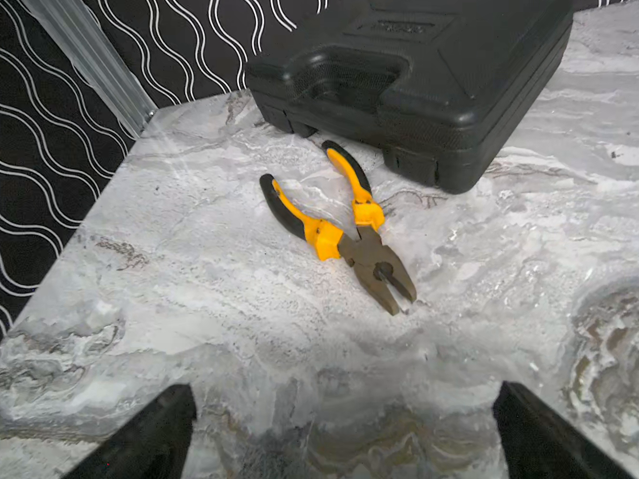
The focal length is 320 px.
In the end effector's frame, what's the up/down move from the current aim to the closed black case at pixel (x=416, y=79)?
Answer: up by 2.8 inches
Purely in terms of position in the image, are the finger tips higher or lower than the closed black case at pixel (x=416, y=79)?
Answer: lower
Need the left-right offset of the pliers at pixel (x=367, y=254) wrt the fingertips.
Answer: right by 0.5 inches
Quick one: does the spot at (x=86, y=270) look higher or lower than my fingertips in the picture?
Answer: higher
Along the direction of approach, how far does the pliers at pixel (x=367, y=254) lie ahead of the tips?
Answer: 4.1 inches
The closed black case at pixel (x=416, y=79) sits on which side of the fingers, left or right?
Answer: right
